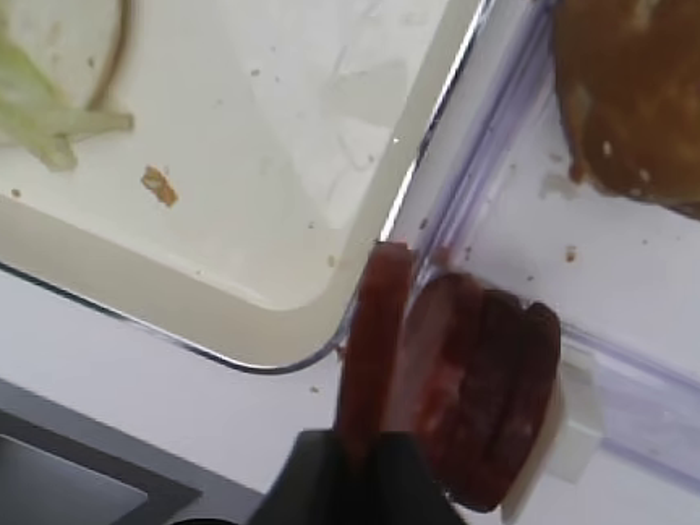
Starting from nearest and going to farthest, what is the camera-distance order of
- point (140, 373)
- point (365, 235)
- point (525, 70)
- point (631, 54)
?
1. point (631, 54)
2. point (525, 70)
3. point (365, 235)
4. point (140, 373)

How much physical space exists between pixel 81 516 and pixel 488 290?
36.5 centimetres

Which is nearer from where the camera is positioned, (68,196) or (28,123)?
(28,123)

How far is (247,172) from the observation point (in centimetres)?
24.3

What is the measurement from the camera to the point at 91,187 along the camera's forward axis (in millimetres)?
254

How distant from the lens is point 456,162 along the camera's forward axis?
23.3cm

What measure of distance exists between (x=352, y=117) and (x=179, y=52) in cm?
5.4

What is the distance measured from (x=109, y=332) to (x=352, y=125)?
0.113 meters

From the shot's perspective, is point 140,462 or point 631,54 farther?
point 140,462

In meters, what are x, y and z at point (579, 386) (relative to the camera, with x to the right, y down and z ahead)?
(0.066, 0.036, 0.226)

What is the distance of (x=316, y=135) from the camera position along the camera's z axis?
9.29 inches

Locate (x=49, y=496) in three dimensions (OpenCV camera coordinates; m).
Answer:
(-0.184, 0.144, 0.488)

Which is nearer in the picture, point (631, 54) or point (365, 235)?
point (631, 54)

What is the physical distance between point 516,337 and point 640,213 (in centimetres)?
6.0

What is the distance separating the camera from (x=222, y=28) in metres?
0.229

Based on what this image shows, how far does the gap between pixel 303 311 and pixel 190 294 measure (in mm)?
37

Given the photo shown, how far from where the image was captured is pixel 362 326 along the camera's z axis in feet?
0.375

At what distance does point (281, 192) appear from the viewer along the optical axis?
0.244 metres

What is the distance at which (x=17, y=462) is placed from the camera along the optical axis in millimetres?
495

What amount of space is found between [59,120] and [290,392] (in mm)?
114

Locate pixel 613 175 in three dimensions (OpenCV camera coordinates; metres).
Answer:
(0.054, -0.018, 0.162)

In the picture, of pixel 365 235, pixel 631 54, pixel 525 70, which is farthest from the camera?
pixel 365 235

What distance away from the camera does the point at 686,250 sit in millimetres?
231
